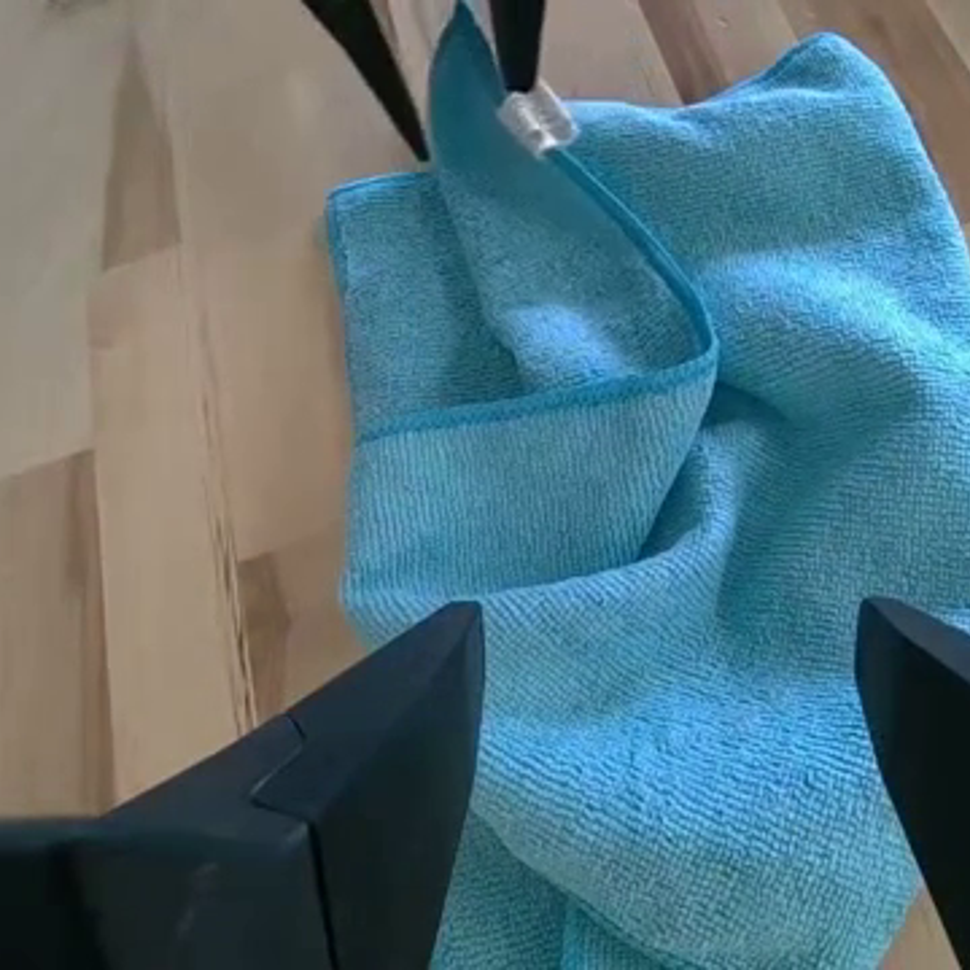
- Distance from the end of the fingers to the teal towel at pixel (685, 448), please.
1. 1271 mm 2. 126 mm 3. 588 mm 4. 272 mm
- 2
